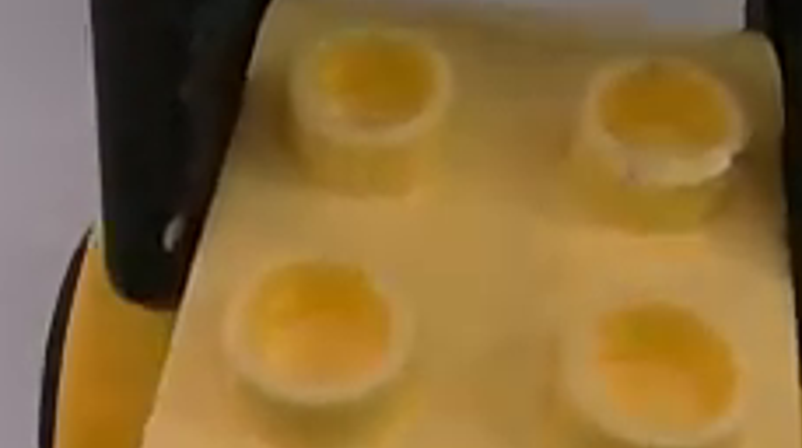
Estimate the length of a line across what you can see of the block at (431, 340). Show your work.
Actual size ≈ 3.1 cm
Edge pixels: (179, 312), (796, 381)
Size in pixels = sqrt((796 - 179)^2 + (381 - 312)^2) = 621 px
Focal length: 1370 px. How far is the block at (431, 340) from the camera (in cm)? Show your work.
Distance = focal length * actual size / size in pixels = 1370 * 3.1 / 621 = 6.8 cm
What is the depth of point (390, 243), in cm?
7.2
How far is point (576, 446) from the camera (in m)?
0.065
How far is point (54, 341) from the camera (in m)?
0.096
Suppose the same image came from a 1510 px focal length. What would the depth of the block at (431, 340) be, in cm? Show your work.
Distance = focal length * actual size / size in pixels = 1510 * 3.1 / 621 = 7.5 cm
